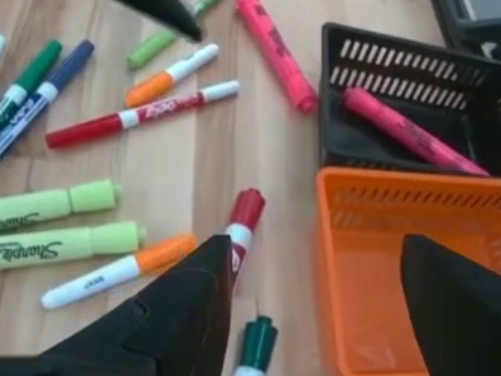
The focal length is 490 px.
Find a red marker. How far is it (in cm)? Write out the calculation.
Position in the image: (122, 120)
Opposite edges: (47, 144), (237, 84)
Span in the image = sqrt((237 - 47)^2 + (144 - 84)^2) = 199 px
Actual span: about 13.3 cm
Distance = focal length * actual span / span in the image = 490 * 13.3 / 199 = 32.7 cm
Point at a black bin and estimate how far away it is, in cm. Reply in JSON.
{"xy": [454, 91], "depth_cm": 38.4}
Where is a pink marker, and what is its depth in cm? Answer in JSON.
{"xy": [301, 91], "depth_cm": 35.6}
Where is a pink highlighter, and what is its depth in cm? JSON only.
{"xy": [424, 144], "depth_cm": 35.7}
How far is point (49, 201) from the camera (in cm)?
27.0
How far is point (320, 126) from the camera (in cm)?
30.7
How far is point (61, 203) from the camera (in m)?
0.272
